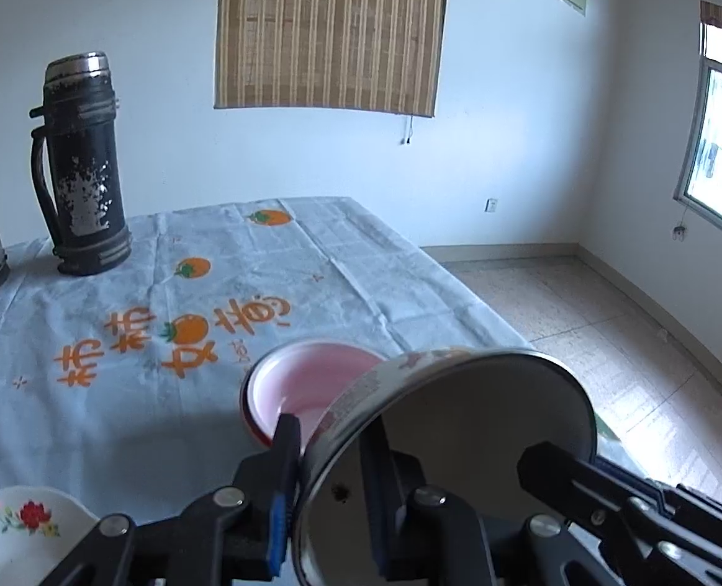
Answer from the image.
Say the depth of the surface at (614, 204). I need it in inches. Answer in a sentence. The camera sees the surface at (614, 204) at a depth of 106.0 inches.
From the camera, how far is the surface at (619, 131), in inches? Answer in a sentence. The photo places the surface at (619, 131) at a depth of 97.8 inches.
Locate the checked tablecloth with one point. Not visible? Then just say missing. missing
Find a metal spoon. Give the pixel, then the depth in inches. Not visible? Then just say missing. missing
Do you have the pink-lined bowl in sight? yep
